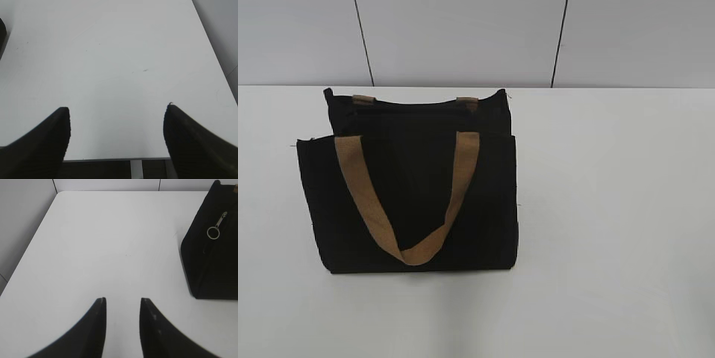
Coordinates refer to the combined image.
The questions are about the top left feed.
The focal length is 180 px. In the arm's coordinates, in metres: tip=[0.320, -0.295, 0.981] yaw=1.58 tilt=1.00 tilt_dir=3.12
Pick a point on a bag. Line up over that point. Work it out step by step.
Bag: at (1, 37)
Going straight down, the gripper lands at: (110, 169)
Offset right in the image: about -0.241 m
Offset up in the image: about 0.265 m
Image right, in the arm's axes = (cos(yaw), sin(yaw)) = (cos(1.58), sin(1.58)) = (-0.009, 1.000)
Image up, in the arm's axes = (-sin(yaw), cos(yaw)) = (-1.000, -0.009)
Move = offset right * image right + offset up * image up = -0.241 * (-0.009, 1.000) + 0.265 * (-1.000, -0.009) = (-0.263, -0.243) m
New position = tip + move = (0.320, -0.295) + (-0.263, -0.243) = (0.057, -0.538) m
Length of the move = sqrt((-0.263)^2 + (-0.243)^2) = 0.358 m
Lined up already (within 0.02 m)? 0.358 >= 0.02, so no
